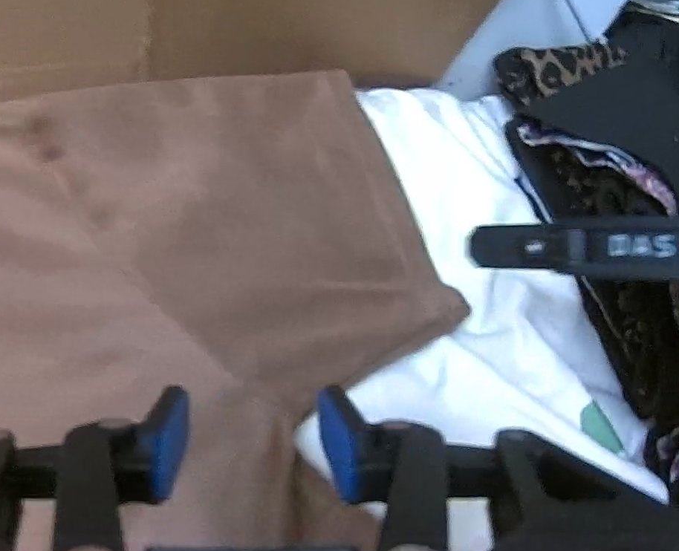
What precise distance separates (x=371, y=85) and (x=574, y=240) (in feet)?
0.766

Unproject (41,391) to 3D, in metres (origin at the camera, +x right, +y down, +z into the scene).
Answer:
(-0.120, 0.049, 0.199)

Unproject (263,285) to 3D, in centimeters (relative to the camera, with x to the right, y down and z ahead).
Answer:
(-3.5, 0.5, 25.4)

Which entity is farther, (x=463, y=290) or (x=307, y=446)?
(x=463, y=290)

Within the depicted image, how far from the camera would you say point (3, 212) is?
0.749 ft

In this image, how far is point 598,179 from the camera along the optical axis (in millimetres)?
322

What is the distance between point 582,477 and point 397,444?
0.118 feet

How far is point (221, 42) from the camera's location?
30.9 cm

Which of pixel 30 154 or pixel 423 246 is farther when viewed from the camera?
pixel 423 246

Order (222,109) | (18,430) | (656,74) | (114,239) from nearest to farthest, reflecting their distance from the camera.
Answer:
(18,430) → (114,239) → (222,109) → (656,74)

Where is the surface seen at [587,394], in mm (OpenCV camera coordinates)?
(149, 69, 300)

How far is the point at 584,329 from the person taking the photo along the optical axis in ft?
1.118

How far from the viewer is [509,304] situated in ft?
1.060

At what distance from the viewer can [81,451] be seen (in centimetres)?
8.4

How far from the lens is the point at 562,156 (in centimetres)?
35.9

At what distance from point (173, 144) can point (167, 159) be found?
10mm

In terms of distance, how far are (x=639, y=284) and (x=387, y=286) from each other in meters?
0.181

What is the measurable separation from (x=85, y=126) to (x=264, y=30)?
124mm

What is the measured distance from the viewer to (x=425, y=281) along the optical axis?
285mm

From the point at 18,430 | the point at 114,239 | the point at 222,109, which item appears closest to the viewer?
the point at 18,430

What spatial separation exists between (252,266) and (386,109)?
158 mm

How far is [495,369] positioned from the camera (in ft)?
0.968
